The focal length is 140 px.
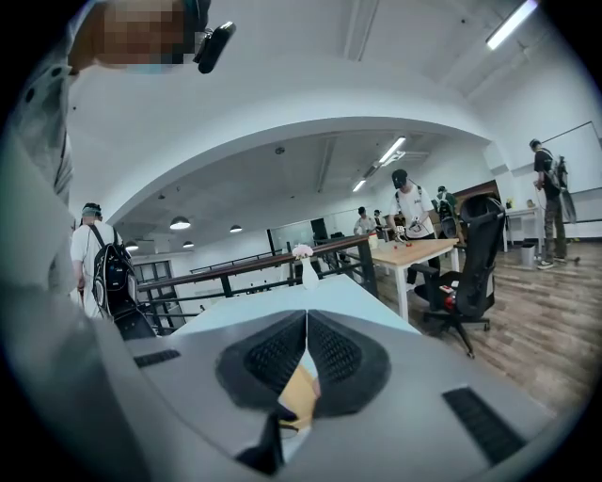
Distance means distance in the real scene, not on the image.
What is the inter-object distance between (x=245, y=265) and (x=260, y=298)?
14.63 inches

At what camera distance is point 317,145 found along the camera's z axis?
3.250 m

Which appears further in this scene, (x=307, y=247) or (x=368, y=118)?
(x=368, y=118)

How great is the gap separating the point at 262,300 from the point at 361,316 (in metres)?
0.605

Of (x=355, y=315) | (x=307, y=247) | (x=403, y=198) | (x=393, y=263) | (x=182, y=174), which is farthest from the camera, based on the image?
(x=403, y=198)

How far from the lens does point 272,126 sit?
3.592 feet

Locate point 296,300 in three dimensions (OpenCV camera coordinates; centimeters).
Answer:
(-5.2, 32.7, 71.7)

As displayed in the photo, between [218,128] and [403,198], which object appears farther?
[403,198]

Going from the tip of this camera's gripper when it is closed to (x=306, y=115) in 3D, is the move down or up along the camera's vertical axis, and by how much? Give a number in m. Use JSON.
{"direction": "up", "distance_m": 1.236}

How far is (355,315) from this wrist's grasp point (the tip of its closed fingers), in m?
0.452

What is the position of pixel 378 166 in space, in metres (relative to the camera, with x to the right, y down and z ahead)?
(2.167, -2.202, 3.736)

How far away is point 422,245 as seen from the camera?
1.250 metres

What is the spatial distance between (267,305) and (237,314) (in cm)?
17.0

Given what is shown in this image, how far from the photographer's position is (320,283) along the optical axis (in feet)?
3.011

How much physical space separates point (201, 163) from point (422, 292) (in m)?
2.425

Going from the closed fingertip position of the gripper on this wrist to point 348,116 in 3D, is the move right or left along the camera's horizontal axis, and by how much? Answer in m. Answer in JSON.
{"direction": "right", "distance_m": 0.413}

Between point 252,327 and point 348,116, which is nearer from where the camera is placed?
point 252,327

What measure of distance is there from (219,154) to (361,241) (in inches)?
63.64

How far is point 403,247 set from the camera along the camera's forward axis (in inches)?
56.35

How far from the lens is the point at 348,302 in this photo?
57.0 cm

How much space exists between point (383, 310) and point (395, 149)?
13.498 ft

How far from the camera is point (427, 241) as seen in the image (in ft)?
4.360

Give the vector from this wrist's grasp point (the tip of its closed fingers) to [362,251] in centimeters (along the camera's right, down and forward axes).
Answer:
(47.5, 5.2, 103.0)

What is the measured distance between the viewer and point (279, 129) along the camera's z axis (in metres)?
1.126

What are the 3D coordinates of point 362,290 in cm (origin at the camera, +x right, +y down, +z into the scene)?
(27.6, 25.2, 65.1)

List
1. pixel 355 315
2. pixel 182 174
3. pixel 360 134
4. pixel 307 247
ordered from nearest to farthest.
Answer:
1. pixel 355 315
2. pixel 307 247
3. pixel 182 174
4. pixel 360 134

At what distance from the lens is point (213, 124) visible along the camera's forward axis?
1.123 meters
